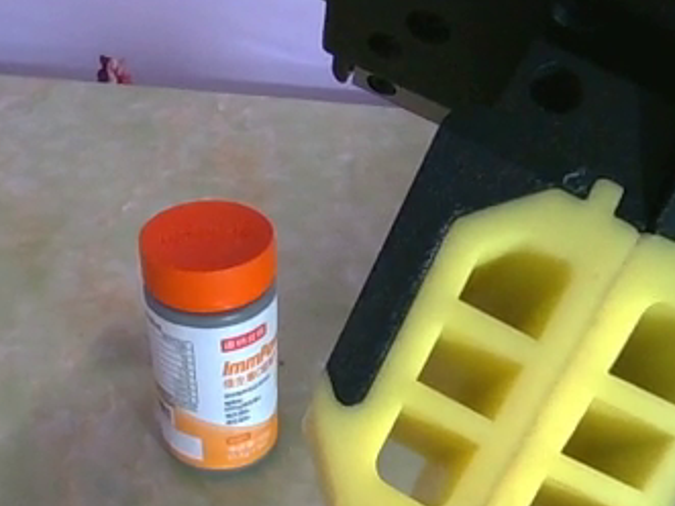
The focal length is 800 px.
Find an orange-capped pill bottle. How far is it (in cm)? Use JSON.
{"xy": [209, 258], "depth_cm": 29.2}
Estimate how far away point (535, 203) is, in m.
0.094
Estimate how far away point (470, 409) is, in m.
0.108
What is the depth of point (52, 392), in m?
0.398
